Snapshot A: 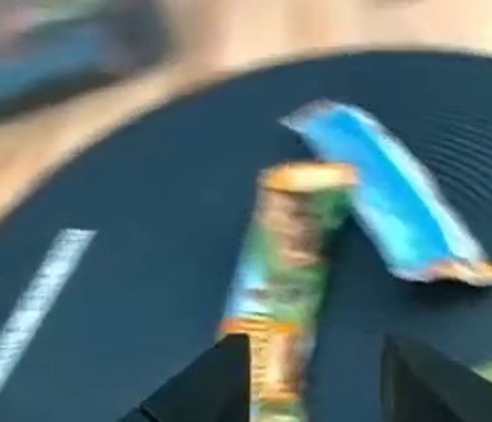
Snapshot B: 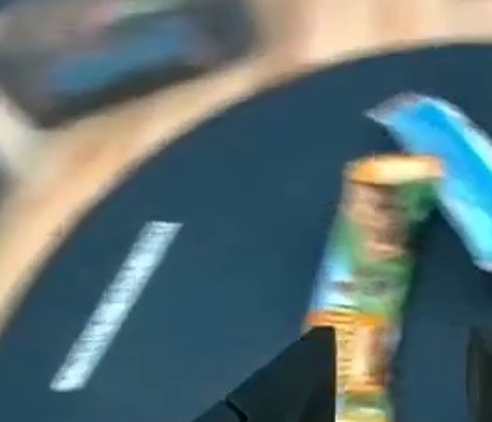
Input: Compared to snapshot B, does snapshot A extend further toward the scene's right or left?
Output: right
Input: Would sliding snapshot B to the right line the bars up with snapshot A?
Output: no
